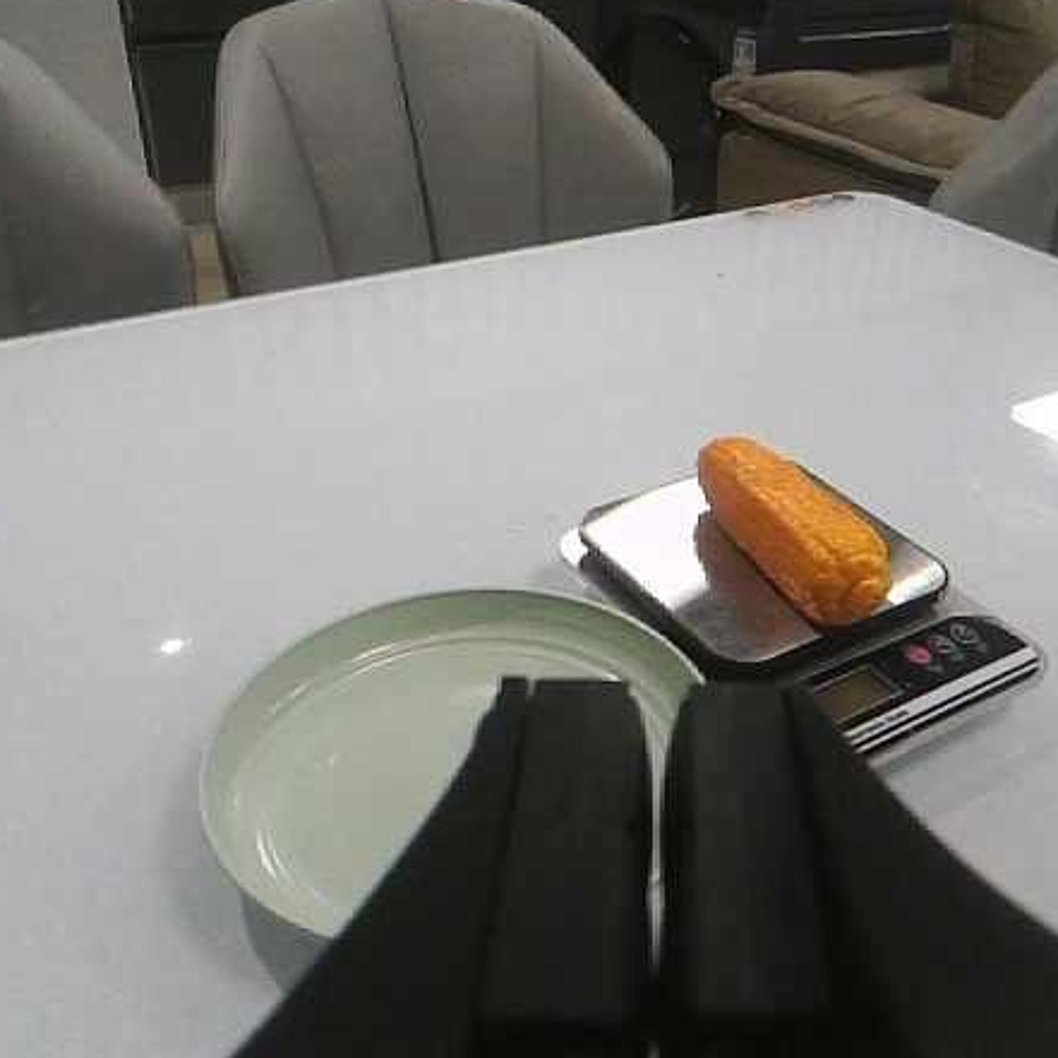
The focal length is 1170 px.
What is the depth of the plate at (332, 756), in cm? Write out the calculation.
Physical size ≈ 19.4 cm
Edges: (209, 839), (648, 629)
Size in pixels = √((648 − 209)² + (839 − 629)²) = 487 px
Distance from the camera = focal length × physical size / size in pixels = 1170 × 19.4 / 487 = 46.6 cm
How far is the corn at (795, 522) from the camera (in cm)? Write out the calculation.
Physical size ≈ 4.5 cm
Edges: (756, 562), (827, 490)
Size in pixels = √((827 − 756)² + (562 − 490)²) = 101 px
Distance from the camera = focal length × physical size / size in pixels = 1170 × 4.5 / 101 = 52.1 cm
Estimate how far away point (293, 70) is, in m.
1.15
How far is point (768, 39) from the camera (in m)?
2.04
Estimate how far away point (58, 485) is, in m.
0.66
